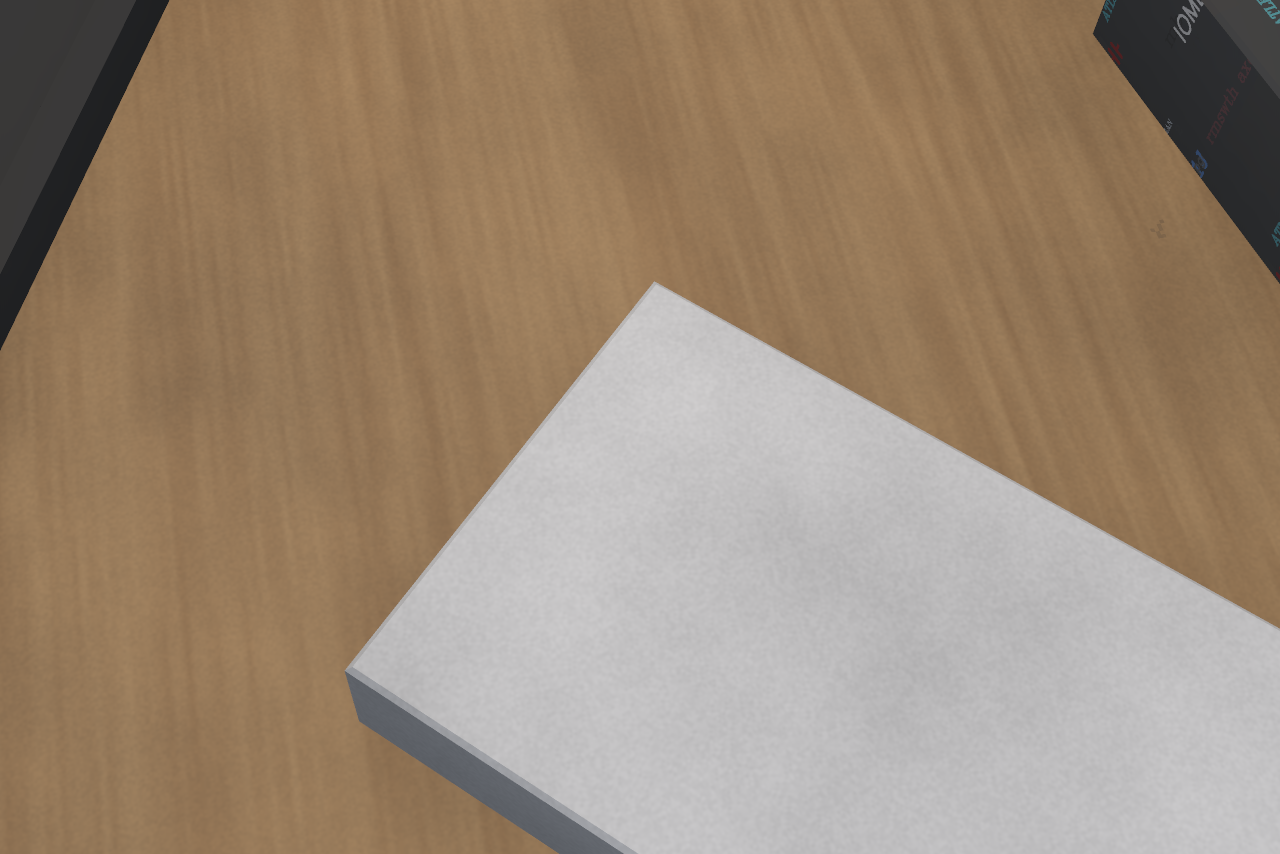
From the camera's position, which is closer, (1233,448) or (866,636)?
(866,636)

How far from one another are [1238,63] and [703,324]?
10.0cm

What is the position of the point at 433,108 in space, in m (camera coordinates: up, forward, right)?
(0.056, 0.302, -0.036)

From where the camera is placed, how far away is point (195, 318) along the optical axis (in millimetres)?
278

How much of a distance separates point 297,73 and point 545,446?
10.0cm

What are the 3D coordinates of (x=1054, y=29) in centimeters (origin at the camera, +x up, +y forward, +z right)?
(7.3, 31.7, 7.6)

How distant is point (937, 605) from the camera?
23.5cm

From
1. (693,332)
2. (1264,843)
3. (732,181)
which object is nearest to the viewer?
(1264,843)

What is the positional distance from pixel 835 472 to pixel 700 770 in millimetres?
48

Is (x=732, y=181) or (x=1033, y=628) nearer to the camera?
(x=1033, y=628)

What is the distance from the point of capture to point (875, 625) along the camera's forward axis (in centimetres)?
23.3

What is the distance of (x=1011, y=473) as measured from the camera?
10.61 inches

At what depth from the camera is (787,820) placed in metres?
0.219

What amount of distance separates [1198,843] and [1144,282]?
0.343 ft

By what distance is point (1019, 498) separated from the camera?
0.244 metres

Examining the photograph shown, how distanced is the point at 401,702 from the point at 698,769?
40 millimetres

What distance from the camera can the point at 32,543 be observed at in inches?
10.12

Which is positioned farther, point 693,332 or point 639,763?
point 693,332

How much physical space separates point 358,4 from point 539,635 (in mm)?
139

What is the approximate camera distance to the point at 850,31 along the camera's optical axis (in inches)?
12.39

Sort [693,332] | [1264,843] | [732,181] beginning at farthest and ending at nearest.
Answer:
[732,181]
[693,332]
[1264,843]

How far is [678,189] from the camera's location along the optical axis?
0.295 meters

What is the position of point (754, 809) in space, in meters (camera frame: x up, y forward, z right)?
(-0.049, 0.220, 0.015)
